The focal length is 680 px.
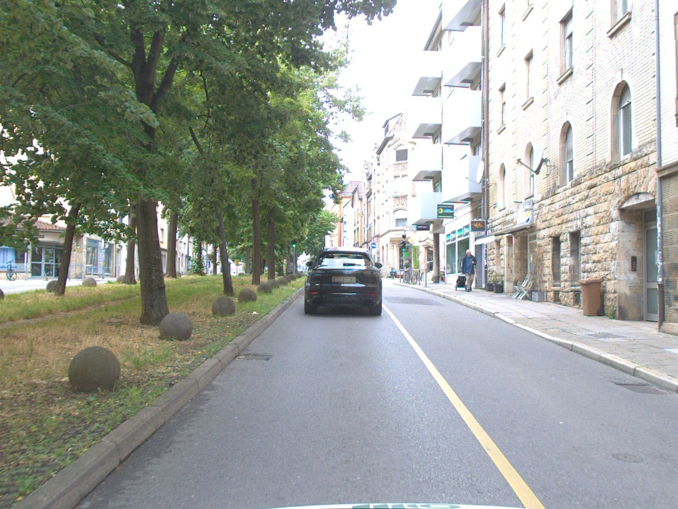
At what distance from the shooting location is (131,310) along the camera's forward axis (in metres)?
15.0

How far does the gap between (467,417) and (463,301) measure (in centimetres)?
1757

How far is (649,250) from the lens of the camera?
1597 centimetres

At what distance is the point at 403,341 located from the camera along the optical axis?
12.1 meters

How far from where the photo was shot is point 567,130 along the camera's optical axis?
21.0 meters

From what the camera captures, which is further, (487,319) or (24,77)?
(487,319)

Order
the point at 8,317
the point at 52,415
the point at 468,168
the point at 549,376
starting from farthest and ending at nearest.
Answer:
1. the point at 468,168
2. the point at 8,317
3. the point at 549,376
4. the point at 52,415

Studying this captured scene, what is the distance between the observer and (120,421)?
18.0 feet

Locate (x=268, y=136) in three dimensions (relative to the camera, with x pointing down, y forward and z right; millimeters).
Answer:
(-2197, 13458, -1388)

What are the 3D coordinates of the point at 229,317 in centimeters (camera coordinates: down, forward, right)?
(123, 1418, -224)

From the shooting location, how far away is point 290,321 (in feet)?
50.9

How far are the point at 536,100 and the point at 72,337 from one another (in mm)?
18438

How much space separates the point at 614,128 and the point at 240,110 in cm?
970

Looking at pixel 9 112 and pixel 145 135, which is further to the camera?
pixel 145 135

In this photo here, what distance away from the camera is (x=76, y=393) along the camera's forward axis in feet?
22.3

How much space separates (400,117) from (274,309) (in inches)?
2398

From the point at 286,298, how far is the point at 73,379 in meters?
13.3

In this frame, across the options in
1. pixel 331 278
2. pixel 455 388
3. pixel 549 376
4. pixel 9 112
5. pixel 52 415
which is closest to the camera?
pixel 52 415

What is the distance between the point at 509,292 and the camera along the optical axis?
2742 cm

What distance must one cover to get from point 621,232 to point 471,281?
13.6 metres

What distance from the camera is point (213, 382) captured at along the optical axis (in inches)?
322

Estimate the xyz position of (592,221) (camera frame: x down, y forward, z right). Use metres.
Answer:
(-0.86, 18.29, 6.88)
